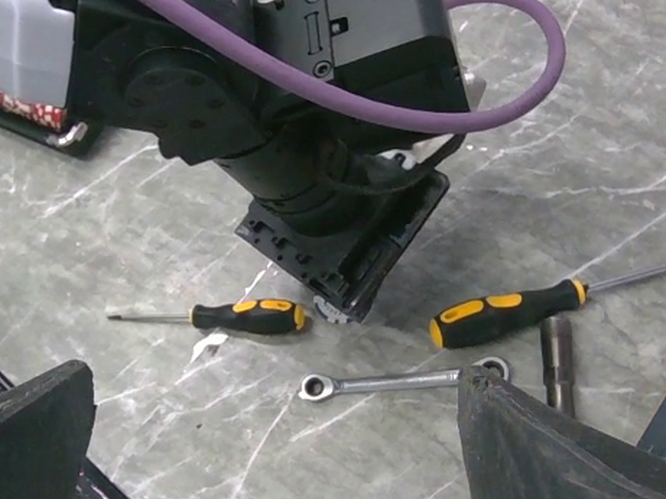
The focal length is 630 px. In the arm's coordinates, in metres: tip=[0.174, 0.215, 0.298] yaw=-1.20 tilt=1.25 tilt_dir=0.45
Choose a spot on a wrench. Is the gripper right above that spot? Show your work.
Wrench: pixel (321, 386)
Going straight down, the gripper lands at: (387, 481)
Error right in the picture ≈ -0.043 m
Error up in the picture ≈ 0.064 m
Picture right, in the arm's axes = (cos(yaw), sin(yaw)) = (cos(-1.20), sin(-1.20)) = (0.362, -0.932)
Picture up, in the arm's axes = (-sin(yaw), cos(yaw)) = (0.932, 0.362)
Move = error right × picture right + error up × picture up = -0.043 × (0.362, -0.932) + 0.064 × (0.932, 0.362) = (0.044, 0.063) m
Goal = tip + move = (0.174, 0.215) + (0.044, 0.063) = (0.218, 0.278) m
Length of the move = √(0.044² + 0.063²) = 0.077 m
Lined up (within 0.02 m)? 0.077 ≥ 0.02, so no
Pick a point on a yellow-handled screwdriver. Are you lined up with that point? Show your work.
Yellow-handled screwdriver: pixel (265, 317)
Going straight down, the gripper lands at: (387, 481)
Error right in the picture ≈ -0.078 m
Error up in the picture ≈ 0.110 m
Picture right, in the arm's axes = (cos(yaw), sin(yaw)) = (cos(-1.20), sin(-1.20)) = (0.362, -0.932)
Picture up, in the arm's axes = (-sin(yaw), cos(yaw)) = (0.932, 0.362)
Move = error right × picture right + error up × picture up = -0.078 × (0.362, -0.932) + 0.110 × (0.932, 0.362) = (0.074, 0.113) m
Goal = tip + move = (0.174, 0.215) + (0.074, 0.113) = (0.248, 0.328) m
Length of the move = √(0.074² + 0.113²) = 0.135 m
Lined up (within 0.02 m)? 0.135 ≥ 0.02, so no
